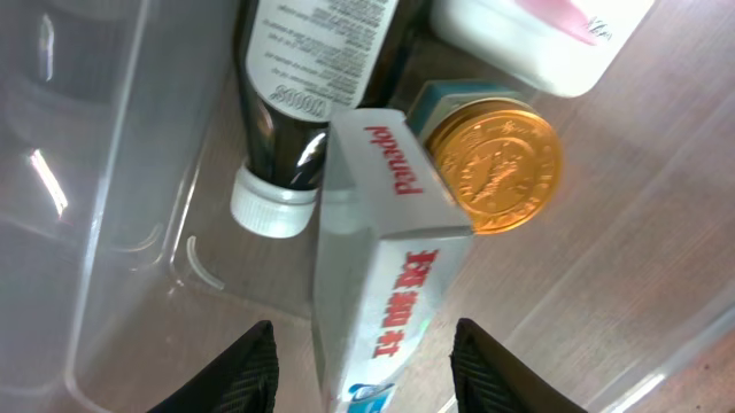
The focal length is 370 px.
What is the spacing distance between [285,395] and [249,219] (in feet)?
0.480

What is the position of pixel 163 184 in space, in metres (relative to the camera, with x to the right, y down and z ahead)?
(-0.089, -0.010, 0.161)

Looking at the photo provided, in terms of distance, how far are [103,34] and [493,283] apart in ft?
0.657

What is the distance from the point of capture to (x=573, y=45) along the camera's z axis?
109 mm

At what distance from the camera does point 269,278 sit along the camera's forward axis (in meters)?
0.186

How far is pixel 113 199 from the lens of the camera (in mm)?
163

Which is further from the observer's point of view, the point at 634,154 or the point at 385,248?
the point at 634,154

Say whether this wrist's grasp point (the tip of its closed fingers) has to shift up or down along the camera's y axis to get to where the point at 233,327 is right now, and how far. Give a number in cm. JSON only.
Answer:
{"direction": "down", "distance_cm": 3.1}

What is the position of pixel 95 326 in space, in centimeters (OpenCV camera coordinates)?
(-14.5, 6.3, 19.6)

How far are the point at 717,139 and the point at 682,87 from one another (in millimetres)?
33

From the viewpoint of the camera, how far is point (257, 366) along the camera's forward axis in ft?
0.263

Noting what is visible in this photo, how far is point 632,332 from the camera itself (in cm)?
21.5

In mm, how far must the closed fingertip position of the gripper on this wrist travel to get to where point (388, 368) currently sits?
30

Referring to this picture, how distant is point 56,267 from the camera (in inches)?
7.05

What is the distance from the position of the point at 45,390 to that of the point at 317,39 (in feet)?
0.855

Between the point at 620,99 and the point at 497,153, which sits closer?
the point at 497,153

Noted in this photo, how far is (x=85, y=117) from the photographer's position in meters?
0.147

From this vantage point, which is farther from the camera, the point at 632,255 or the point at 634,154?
the point at 632,255

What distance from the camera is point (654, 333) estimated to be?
21.6 centimetres

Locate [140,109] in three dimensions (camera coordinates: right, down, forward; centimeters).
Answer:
(-9.0, -3.9, 14.6)

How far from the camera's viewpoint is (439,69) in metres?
0.144

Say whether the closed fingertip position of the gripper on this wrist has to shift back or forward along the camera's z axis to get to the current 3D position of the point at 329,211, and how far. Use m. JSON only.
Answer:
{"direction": "forward", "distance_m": 0.024}

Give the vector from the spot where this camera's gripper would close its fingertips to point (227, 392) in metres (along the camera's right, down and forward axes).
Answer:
(-0.024, -0.001, -0.031)

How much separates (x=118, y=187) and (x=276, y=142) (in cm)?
9.0

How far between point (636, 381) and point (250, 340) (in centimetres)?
26.3

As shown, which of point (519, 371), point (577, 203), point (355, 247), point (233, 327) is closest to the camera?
point (519, 371)

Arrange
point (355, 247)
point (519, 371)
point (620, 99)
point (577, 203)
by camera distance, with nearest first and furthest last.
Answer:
point (519, 371)
point (355, 247)
point (620, 99)
point (577, 203)
